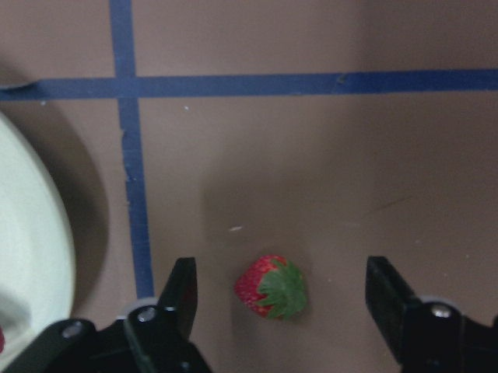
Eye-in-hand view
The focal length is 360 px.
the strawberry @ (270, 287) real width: 4 centimetres
